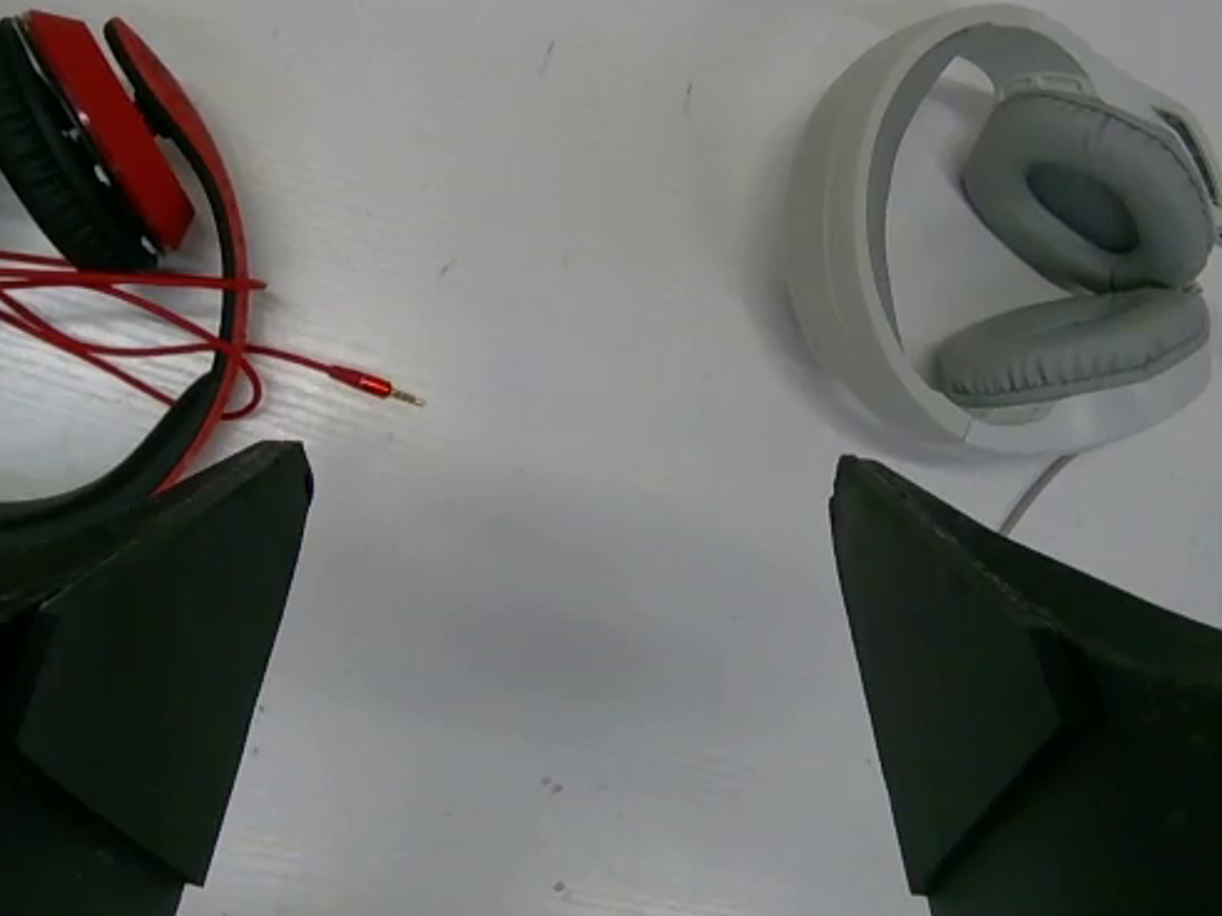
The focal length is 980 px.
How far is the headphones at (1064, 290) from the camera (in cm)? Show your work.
Real size: about 19.1 cm
Opposite edges: (831, 91), (1192, 400)
Size in the image = sqrt((1192 - 831)^2 + (400 - 91)^2) = 475 px
Distance from the camera = focal length * real size / size in the image = 980 * 19.1 / 475 = 39.4 cm
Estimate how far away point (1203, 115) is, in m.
0.51
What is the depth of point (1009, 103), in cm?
41.2
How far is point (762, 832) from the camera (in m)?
0.41
